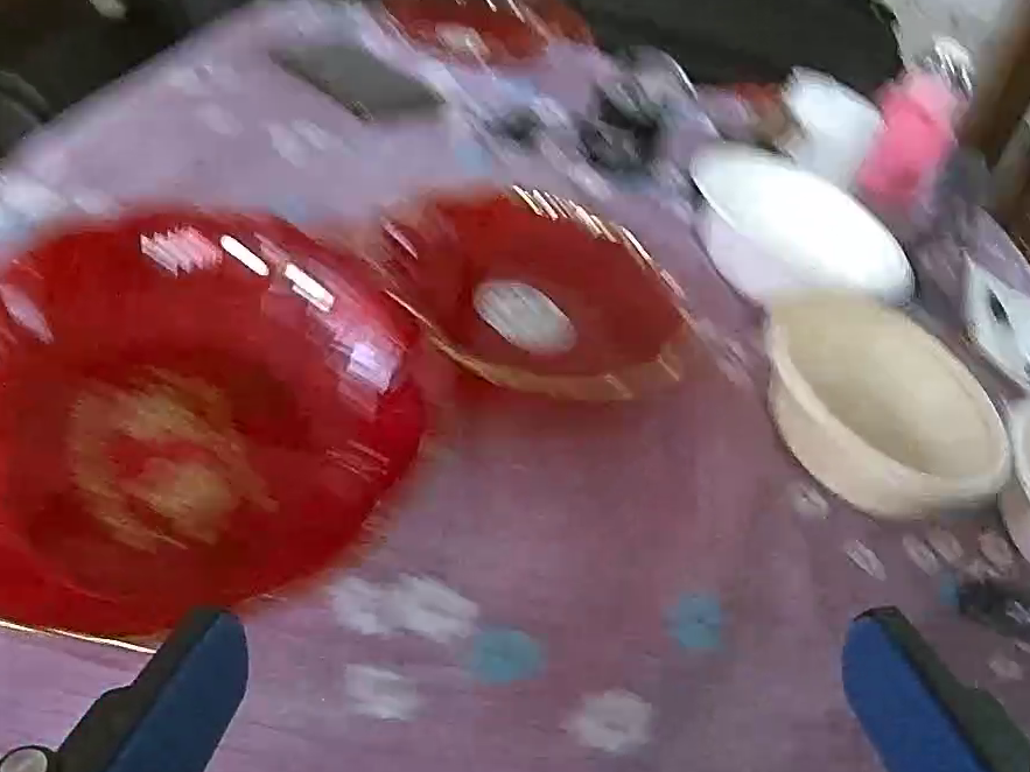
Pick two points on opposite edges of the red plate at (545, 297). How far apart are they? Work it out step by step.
Physical size ≈ 15.1 cm
Edges: (389, 270), (683, 313)
Apparent size = √((683 - 389)² + (313 - 270)²) = 297 px
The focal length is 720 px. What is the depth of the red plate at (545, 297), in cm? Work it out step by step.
Distance from the camera = focal length × physical size / apparent size = 720 × 15.1 / 297 = 36.6 cm
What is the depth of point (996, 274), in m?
0.633
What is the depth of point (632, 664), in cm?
23.8
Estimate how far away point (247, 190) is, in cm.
37.7
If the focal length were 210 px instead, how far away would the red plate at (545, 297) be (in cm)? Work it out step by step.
Distance from the camera = focal length × physical size / apparent size = 210 × 15.1 / 297 = 10.7 cm
